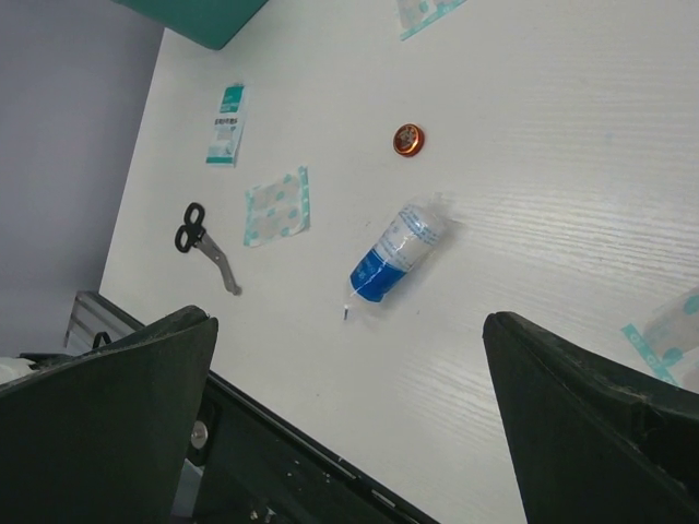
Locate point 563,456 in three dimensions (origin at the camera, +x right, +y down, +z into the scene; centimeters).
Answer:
(4.3, 4.0, 9.5)

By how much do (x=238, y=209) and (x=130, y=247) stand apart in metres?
0.235

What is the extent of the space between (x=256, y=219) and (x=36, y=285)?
41.4 centimetres

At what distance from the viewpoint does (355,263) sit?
16.01 inches

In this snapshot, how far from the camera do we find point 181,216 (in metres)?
0.585

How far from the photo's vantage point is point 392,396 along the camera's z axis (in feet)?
1.206

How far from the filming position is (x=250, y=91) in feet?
1.735

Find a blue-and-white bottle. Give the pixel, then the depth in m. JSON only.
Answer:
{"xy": [398, 251], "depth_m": 0.346}

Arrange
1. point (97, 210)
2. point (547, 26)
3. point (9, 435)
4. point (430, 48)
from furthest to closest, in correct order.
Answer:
point (97, 210), point (430, 48), point (547, 26), point (9, 435)

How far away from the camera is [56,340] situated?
0.728 m

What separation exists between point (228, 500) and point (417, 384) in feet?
0.816

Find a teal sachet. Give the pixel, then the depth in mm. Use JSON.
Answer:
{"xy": [227, 123], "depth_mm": 547}

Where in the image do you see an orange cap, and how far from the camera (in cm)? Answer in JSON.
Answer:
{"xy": [410, 139], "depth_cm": 37.9}

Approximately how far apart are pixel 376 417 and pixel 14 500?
330mm

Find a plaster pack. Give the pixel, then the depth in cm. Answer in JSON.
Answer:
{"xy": [276, 206], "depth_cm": 47.7}

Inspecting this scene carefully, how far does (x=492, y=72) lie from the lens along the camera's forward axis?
1.142 feet

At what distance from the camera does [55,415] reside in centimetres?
7.2

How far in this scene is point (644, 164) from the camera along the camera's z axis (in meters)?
0.279

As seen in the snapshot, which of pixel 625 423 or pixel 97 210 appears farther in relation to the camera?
pixel 97 210

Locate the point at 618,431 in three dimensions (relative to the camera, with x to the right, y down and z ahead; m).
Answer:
(0.044, 0.027, 0.075)

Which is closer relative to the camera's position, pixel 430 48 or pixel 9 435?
pixel 9 435
